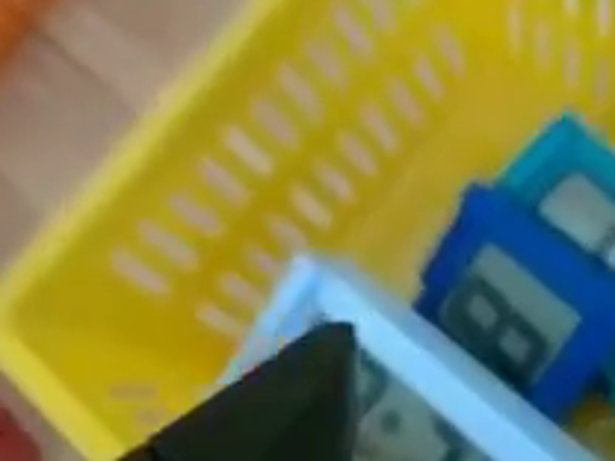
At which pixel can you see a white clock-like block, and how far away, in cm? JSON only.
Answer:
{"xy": [406, 459], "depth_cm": 15.3}

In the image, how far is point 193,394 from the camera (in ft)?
0.579

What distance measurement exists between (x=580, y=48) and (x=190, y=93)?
0.235 feet

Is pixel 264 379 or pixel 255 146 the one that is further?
pixel 255 146

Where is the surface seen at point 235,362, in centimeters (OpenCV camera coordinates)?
(-1.1, 2.2, 16.5)

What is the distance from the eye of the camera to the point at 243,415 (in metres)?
0.083

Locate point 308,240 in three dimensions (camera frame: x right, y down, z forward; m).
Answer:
(0.001, 0.002, 0.191)

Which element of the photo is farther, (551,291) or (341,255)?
(341,255)

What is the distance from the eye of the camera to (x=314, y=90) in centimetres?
17.1

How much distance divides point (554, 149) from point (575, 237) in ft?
0.058

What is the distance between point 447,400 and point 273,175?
5.3cm

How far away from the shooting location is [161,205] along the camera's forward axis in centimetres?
16.4

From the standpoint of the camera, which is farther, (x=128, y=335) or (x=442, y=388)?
(x=128, y=335)

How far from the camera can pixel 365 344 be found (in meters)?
0.157

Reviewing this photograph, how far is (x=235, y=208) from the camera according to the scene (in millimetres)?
175

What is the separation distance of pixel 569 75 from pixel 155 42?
0.103 m

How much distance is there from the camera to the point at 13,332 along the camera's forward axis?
0.512ft

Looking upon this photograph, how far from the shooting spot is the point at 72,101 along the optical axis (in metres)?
0.239
